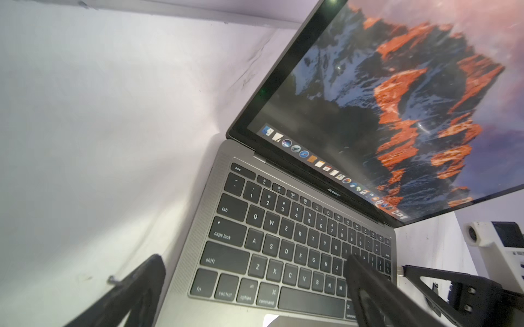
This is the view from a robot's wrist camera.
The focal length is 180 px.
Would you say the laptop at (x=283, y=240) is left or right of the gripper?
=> Should be right.
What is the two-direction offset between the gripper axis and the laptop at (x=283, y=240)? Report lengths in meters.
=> It's 0.025 m to the right and 0.059 m down.
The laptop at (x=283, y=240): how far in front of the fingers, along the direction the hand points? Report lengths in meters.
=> 0.067 m.
